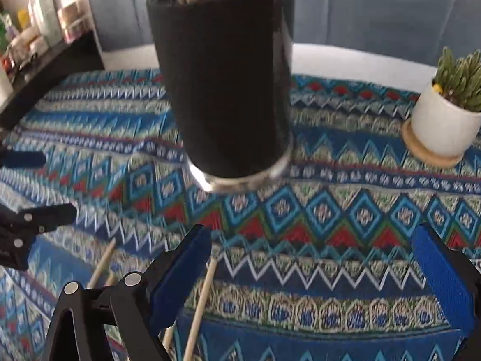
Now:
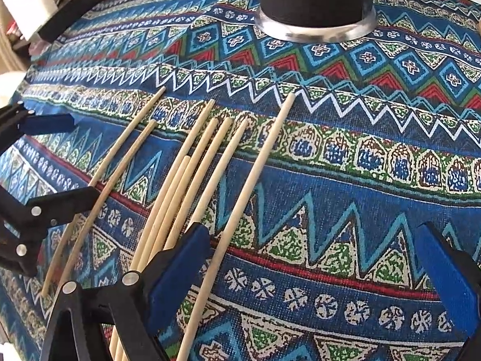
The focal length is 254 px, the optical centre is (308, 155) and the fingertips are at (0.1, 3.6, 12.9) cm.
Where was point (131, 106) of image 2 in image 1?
[92, 253]
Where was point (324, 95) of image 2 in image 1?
[242, 258]
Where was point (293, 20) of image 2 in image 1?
[214, 171]
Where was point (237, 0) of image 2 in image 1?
[167, 131]
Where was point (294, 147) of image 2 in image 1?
[223, 306]
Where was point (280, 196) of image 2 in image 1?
[217, 343]
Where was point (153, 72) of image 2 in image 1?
[102, 220]
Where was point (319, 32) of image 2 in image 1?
[238, 181]
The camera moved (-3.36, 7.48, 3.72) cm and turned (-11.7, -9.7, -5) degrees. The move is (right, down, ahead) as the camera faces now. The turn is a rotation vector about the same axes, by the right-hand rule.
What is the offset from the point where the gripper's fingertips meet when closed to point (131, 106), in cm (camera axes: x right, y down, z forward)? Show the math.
In image 1: (92, 253)
Lens distortion: too large to triangulate
Estimated depth: about 16.1 cm
Right of the camera: about -13.9 cm
Down from the camera: about -3.8 cm
From the fingertips = (right, down, depth) - fingertips = (-13.9, -3.8, 16.1) - (0.1, 3.6, 12.9) = (-14.0, -7.4, 3.2) cm
Is that point where the fingertips would close? no
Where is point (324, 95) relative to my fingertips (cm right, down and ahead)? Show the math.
In image 1: (242, 258)
Lens distortion: too large to triangulate
Estimated depth: about 16.0 cm
Right of the camera = (x - centre x) * depth / focal length = (324 - 308) * 16.0 / 254 = 1.0 cm
Down from the camera = (y - centre y) * depth / focal length = (95 - 155) * 16.0 / 254 = -3.8 cm
From the fingertips = (right, down, depth) - fingertips = (1.0, -3.8, 16.0) - (0.1, 3.6, 12.9) = (0.9, -7.4, 3.1) cm
Is that point where the fingertips would close? no
